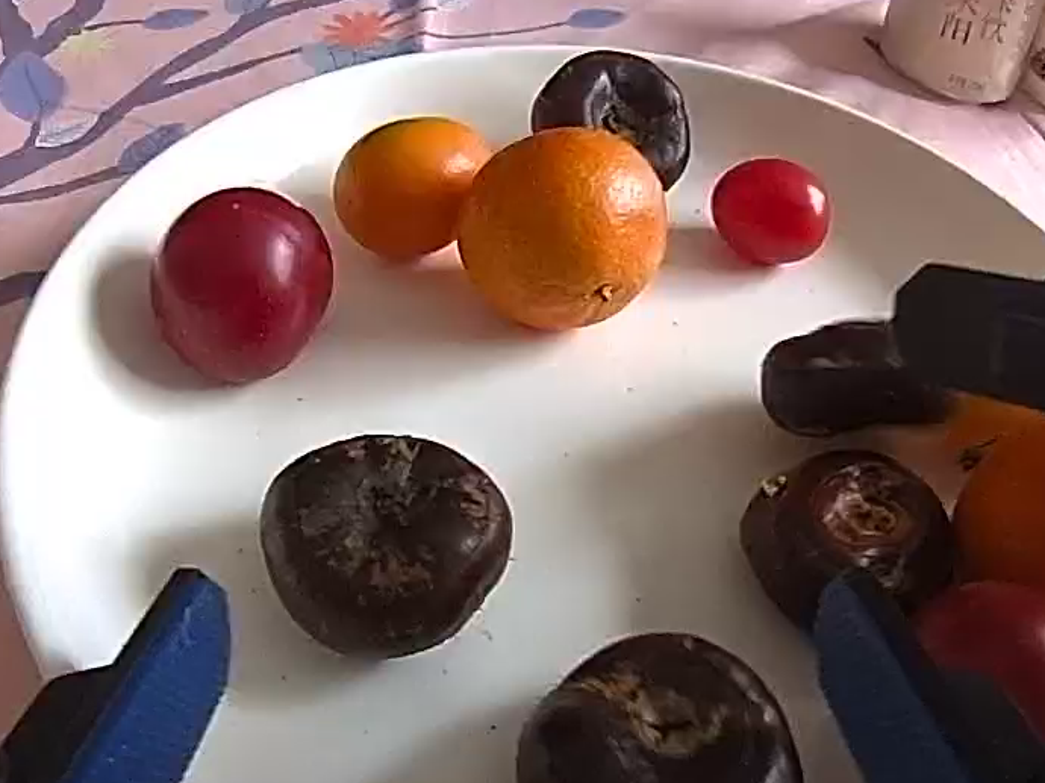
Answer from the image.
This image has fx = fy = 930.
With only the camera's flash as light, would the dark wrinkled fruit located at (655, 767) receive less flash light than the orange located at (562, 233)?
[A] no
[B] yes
A

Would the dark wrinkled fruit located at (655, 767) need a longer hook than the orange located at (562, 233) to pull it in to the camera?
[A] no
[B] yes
A

